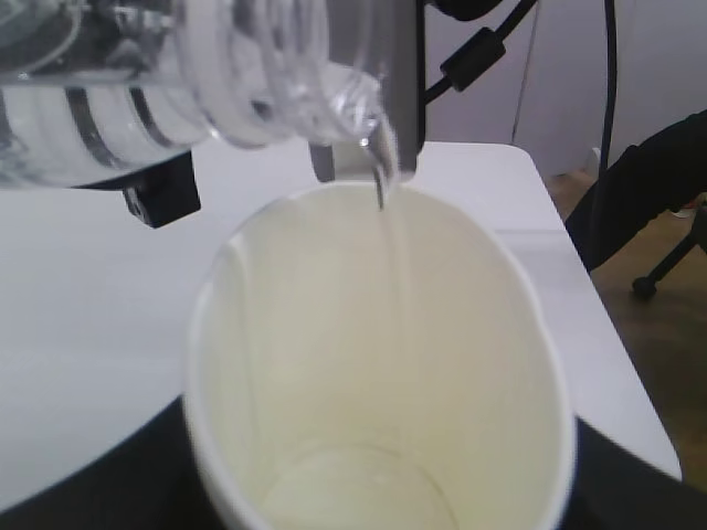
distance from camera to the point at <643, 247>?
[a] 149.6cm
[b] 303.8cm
[a]
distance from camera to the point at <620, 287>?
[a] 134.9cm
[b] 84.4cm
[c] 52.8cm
[a]
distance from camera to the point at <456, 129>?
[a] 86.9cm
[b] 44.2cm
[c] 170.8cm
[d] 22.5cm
[c]
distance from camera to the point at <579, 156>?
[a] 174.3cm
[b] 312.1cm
[a]
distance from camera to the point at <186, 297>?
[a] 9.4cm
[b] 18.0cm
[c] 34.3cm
[c]
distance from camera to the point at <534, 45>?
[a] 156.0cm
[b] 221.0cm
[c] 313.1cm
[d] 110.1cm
[a]
